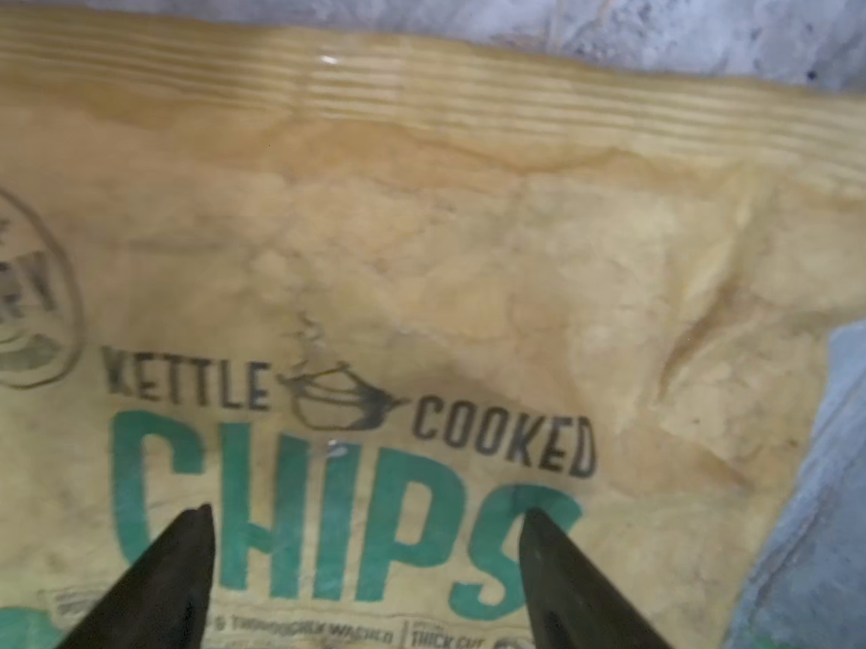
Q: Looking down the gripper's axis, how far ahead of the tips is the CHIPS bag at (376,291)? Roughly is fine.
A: 2cm.
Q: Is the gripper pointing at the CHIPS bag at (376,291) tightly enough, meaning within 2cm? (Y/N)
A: N.
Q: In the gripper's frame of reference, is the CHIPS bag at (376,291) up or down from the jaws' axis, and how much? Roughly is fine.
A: Up: 4cm.
